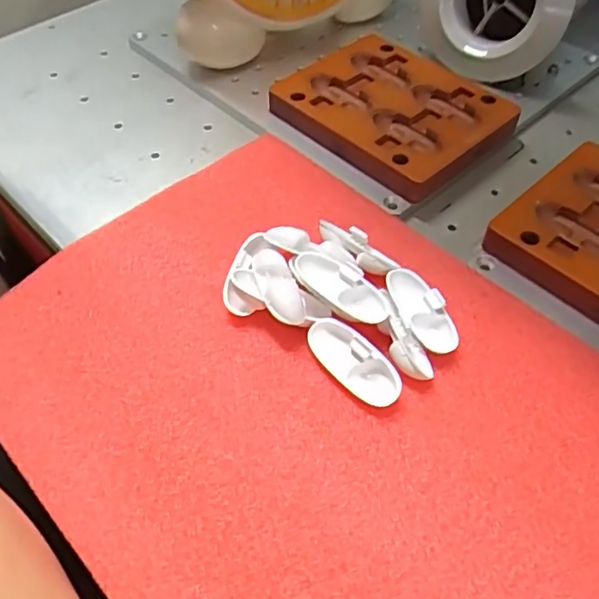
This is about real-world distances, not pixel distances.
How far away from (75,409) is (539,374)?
24.8cm

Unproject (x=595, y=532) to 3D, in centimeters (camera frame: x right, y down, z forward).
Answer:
(13.3, 10.5, 26.4)

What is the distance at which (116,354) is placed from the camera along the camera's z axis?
32.8 centimetres

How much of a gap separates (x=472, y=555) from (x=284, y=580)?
84mm

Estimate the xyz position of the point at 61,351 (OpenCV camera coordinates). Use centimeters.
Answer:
(-13.5, 2.9, 33.2)

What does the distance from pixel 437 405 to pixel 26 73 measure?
0.45 metres

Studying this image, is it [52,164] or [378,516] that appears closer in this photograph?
[378,516]

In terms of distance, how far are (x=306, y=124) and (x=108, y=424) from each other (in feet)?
0.86

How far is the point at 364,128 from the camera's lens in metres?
0.42

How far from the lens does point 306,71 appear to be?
458 millimetres

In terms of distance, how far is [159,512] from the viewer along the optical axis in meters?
0.28

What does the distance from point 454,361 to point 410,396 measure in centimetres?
3.3

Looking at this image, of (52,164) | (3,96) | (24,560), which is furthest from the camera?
(3,96)

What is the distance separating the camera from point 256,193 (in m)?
0.40

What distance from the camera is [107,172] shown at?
44.0 cm

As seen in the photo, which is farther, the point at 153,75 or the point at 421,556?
the point at 153,75

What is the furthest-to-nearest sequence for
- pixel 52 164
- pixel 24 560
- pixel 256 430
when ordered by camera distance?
pixel 52 164 > pixel 256 430 > pixel 24 560

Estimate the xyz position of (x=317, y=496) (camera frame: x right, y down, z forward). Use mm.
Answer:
(8, 92, 276)

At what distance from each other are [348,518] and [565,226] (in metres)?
0.23

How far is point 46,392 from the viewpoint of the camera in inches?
12.59

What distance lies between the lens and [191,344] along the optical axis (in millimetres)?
327

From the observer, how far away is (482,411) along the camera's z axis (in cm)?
30.0

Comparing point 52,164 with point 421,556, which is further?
point 52,164
